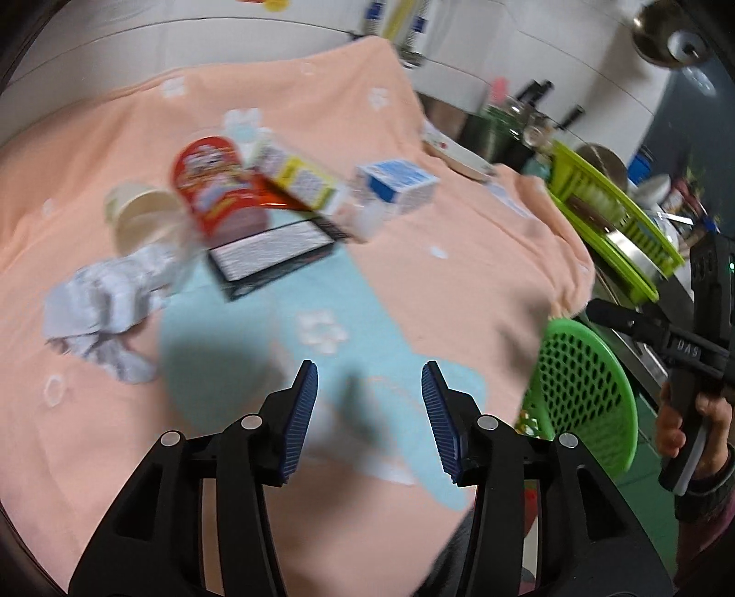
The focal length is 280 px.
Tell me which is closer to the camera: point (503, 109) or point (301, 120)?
point (301, 120)

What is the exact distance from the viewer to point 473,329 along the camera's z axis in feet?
0.810

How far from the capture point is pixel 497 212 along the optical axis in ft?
1.430

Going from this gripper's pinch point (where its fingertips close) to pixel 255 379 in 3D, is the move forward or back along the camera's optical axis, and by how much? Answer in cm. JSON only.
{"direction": "forward", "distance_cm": 3.5}

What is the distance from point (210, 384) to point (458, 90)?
0.792m

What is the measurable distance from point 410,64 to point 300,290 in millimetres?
609

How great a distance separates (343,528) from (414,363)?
128 mm

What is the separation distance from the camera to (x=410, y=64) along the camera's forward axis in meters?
0.488

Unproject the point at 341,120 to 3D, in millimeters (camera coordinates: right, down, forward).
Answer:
(-49, -305, 422)

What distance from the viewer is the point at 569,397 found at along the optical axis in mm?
413

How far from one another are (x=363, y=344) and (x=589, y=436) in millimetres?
468

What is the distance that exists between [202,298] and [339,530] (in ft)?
0.608

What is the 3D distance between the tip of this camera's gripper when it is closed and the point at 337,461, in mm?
67

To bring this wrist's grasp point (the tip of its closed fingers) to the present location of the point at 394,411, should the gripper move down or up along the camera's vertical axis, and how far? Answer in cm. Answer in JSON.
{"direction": "down", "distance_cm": 4.2}

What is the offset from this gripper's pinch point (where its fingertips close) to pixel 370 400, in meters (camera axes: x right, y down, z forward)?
(0.001, 0.034, 0.049)

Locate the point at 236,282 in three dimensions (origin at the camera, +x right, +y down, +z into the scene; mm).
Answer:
(-94, -10, 185)

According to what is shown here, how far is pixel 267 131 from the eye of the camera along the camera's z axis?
14.69 inches

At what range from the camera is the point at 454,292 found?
0.272 meters

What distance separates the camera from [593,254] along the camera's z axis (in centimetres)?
53.1

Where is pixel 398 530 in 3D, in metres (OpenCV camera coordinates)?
(0.017, 0.138, 0.124)

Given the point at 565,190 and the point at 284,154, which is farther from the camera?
the point at 565,190

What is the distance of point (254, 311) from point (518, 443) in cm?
18.8

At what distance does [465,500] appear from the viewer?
0.145 m

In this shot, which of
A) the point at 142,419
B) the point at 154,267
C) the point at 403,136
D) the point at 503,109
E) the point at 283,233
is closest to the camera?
the point at 142,419

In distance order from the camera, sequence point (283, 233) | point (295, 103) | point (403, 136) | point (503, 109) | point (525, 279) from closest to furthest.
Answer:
point (283, 233), point (525, 279), point (295, 103), point (403, 136), point (503, 109)

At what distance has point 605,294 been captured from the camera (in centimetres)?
41.9
